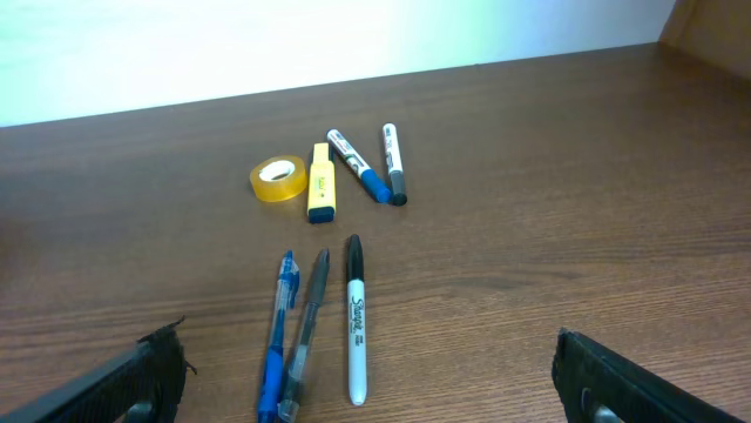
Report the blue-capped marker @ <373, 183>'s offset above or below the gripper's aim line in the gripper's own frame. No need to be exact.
You'd move 0.06 m down.
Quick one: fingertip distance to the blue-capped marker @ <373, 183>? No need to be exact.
Something like 0.28 m.
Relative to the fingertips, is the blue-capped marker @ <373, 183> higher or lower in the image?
In the image, the blue-capped marker @ <373, 183> appears higher than the fingertips.
